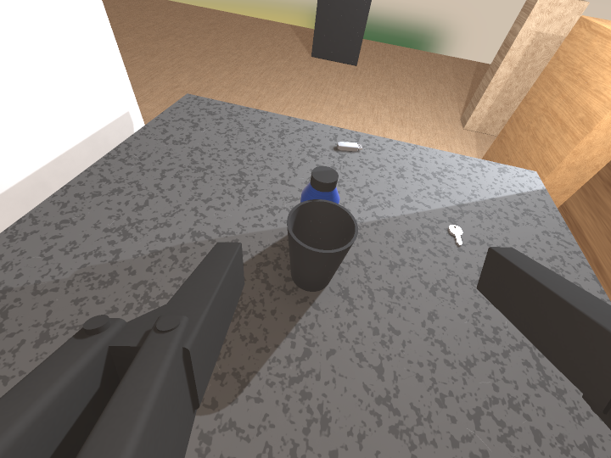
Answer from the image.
Up or down in the image to point at the surface at column 291, row 452?
[a] up [b] down
Answer: [b] down
Up or down in the image to point at the surface at column 423, row 333?
[a] up [b] down
Answer: [b] down
The key: nearer than 30 in to the end effector's fingertips?
[a] Yes [b] No
Answer: [a] Yes
From the wrist camera view, is the surface at column 291, row 452 on the gripper's left side?
[a] Yes [b] No
Answer: [a] Yes
